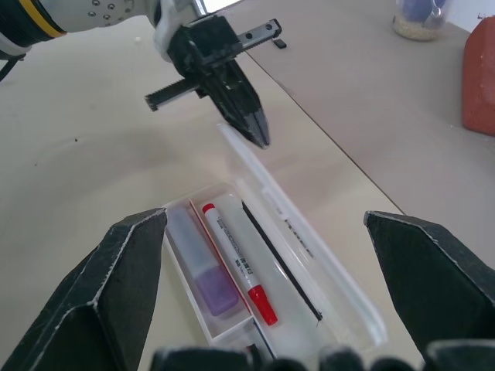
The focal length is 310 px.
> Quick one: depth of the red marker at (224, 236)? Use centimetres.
28.9 centimetres.
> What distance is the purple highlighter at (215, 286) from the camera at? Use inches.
Around 10.0 inches.
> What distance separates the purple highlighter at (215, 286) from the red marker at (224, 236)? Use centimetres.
I'd say 5.1 centimetres.
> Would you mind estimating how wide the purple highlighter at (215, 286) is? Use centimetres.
2.5 centimetres
